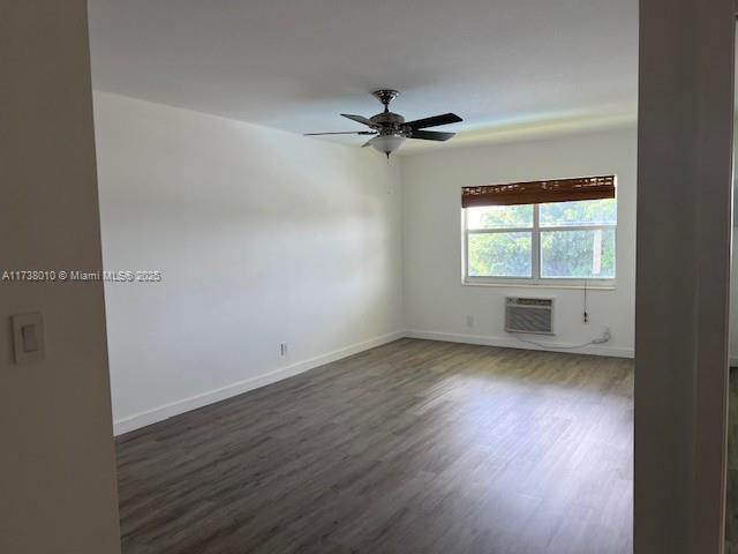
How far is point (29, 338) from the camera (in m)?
1.232
